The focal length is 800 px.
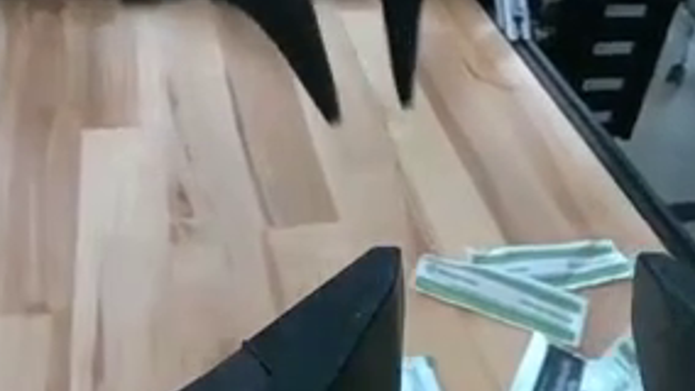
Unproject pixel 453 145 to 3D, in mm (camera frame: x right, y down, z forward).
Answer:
(70, -32, 508)

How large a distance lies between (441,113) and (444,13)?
156 millimetres

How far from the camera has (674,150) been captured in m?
2.087

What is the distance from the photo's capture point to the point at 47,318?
1.238 feet

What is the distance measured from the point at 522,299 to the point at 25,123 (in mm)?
306

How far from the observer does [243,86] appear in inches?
21.40

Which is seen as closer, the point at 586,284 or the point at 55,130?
the point at 586,284

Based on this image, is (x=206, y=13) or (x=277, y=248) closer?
(x=277, y=248)

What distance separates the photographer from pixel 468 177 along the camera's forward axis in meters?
0.483

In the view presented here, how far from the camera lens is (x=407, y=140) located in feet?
1.671

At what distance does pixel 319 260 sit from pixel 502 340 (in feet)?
0.339

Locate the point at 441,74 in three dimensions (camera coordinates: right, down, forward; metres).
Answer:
(0.071, -0.089, 0.579)

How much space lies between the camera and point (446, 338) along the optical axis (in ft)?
1.251

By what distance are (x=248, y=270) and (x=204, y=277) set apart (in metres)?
0.021

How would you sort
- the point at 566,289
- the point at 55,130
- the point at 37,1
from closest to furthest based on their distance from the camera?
the point at 566,289
the point at 55,130
the point at 37,1

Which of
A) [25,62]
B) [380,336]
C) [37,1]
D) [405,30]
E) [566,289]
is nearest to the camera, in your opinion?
[380,336]

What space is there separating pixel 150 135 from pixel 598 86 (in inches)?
19.24

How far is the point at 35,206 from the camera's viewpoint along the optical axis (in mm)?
435

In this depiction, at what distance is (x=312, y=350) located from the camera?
3.00 inches

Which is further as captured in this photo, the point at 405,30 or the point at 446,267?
the point at 446,267

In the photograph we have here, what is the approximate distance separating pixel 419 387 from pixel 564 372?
69 mm

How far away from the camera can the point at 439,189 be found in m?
0.470

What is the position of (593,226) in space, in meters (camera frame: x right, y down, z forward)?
(0.146, 0.018, 0.455)
